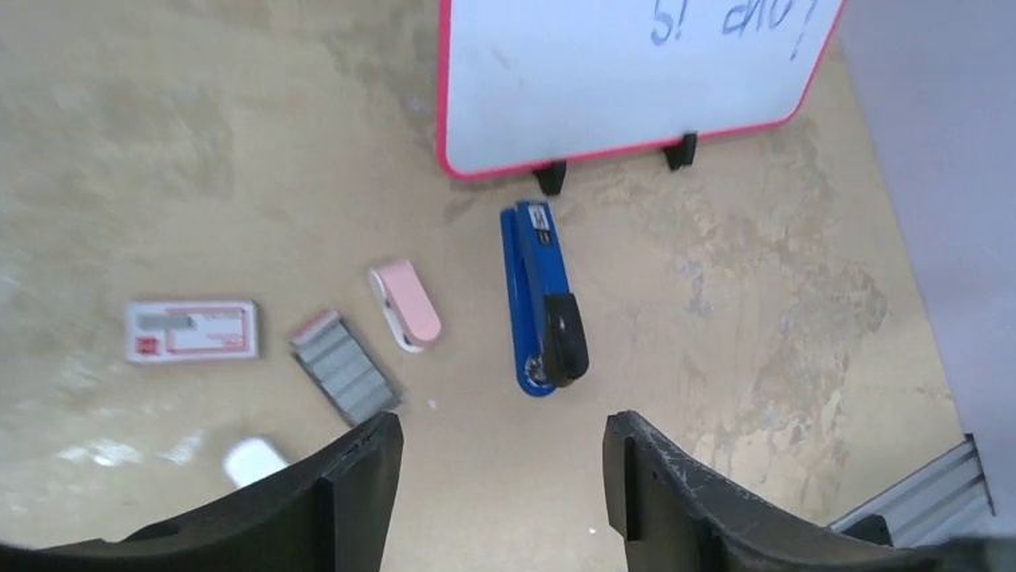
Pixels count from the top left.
For the red-and-white box, the width is 3.6 centimetres.
Lengthwise, the blue stapler comes in at around 14.5 centimetres.
